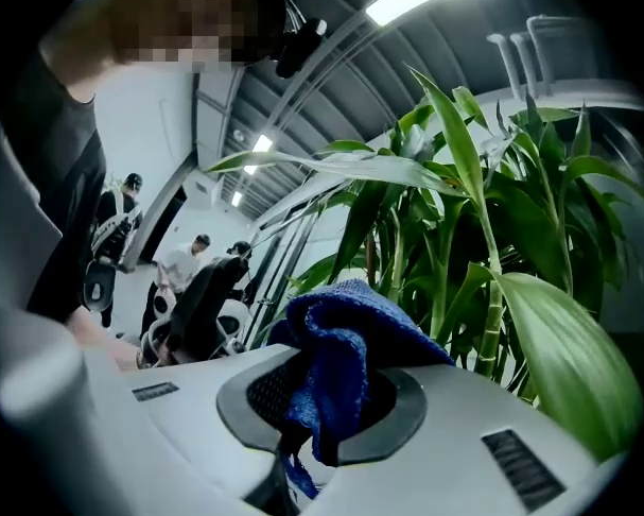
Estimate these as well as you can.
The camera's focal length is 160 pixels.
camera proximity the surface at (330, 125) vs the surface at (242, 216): The surface at (330, 125)
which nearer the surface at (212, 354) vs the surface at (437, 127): The surface at (212, 354)
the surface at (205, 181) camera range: 3.65 meters
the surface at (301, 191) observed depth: 2.92 meters
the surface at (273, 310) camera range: 1.64 meters
